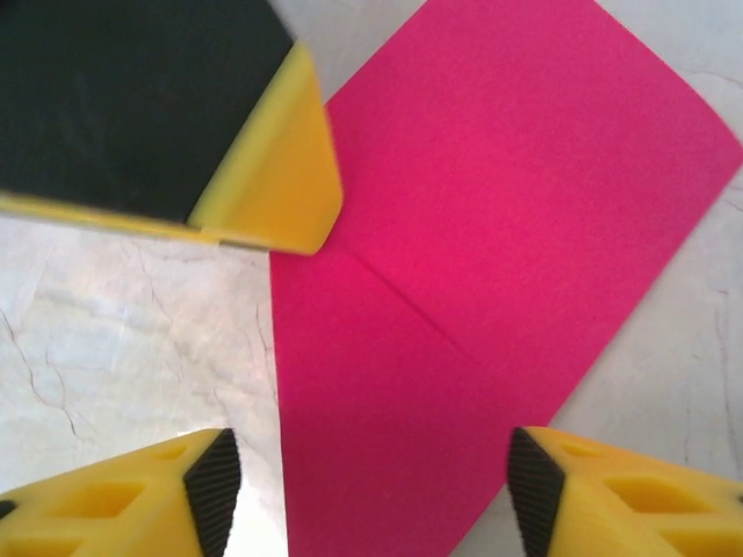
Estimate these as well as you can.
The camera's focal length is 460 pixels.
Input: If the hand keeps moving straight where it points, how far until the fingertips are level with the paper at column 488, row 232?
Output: About 0.059 metres along the axis.
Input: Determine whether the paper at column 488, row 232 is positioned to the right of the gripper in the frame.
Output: Yes.
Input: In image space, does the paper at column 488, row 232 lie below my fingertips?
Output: No.
